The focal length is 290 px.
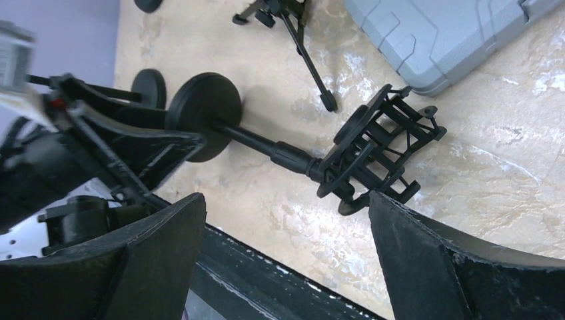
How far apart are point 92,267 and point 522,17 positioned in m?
0.25

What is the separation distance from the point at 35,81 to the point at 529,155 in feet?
1.88

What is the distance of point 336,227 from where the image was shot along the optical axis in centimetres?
30.5

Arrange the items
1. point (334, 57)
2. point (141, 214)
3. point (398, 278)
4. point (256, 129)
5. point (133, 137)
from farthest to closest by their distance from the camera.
1. point (141, 214)
2. point (256, 129)
3. point (334, 57)
4. point (133, 137)
5. point (398, 278)

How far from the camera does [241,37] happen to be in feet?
1.27

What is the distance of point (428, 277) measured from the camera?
81mm

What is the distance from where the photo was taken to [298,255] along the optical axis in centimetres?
33.4

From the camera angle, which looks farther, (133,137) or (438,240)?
(133,137)

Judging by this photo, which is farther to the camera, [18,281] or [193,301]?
[193,301]

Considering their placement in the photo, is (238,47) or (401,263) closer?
(401,263)

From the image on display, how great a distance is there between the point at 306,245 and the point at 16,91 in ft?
0.93

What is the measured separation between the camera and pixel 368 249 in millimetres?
284

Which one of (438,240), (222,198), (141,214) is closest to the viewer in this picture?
(438,240)

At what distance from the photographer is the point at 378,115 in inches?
9.57

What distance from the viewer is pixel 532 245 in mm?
209

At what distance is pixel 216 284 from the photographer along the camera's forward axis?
1.342 ft

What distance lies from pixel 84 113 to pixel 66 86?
0.252ft

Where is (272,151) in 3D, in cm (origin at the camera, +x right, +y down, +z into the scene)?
(-1.6, -1.3, 29.8)

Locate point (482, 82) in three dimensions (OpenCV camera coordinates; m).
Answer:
(0.154, -0.064, 0.226)

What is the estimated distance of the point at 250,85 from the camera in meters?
0.38

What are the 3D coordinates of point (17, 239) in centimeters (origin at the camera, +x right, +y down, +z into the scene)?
(-35.5, 9.9, 37.6)

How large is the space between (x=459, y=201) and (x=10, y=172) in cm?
36.5

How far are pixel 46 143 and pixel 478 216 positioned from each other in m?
0.36
